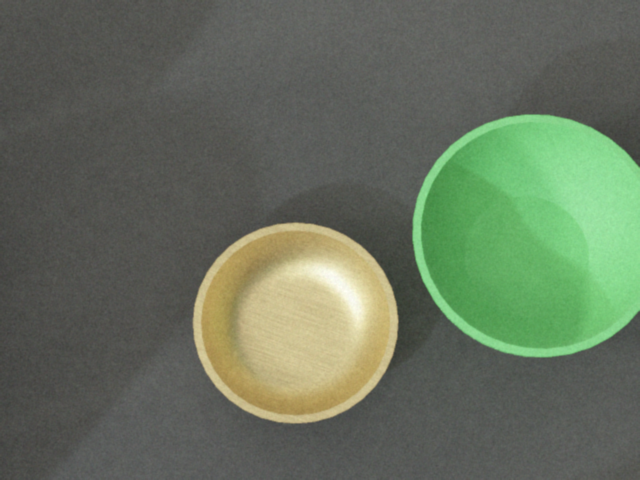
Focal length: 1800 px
* **the bowl @ (295,323) distance to camera:** 71.7 centimetres
* **the bowl @ (295,323) breadth:** 7.9 centimetres
